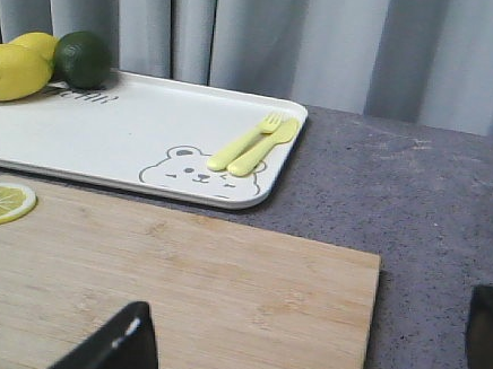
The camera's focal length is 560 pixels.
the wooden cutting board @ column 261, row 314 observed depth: 36 centimetres
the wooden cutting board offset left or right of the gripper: 3 centimetres left
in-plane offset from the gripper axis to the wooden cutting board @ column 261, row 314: 3 centimetres left; 13 centimetres down
